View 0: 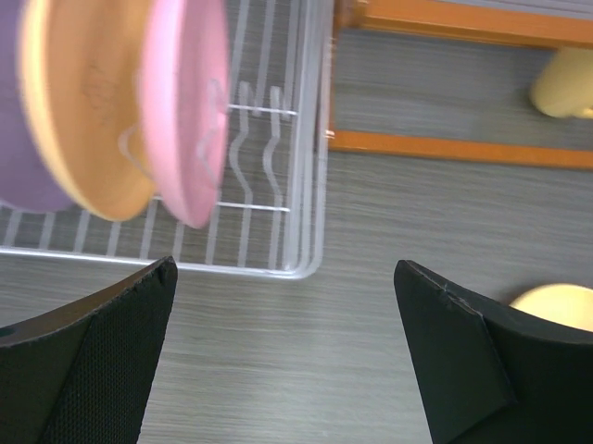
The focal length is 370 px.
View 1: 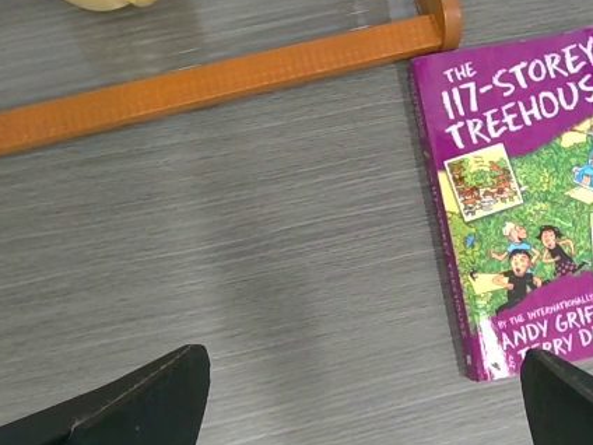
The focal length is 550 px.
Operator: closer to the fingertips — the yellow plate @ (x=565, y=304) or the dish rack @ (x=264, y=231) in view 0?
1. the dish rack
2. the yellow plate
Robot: 1
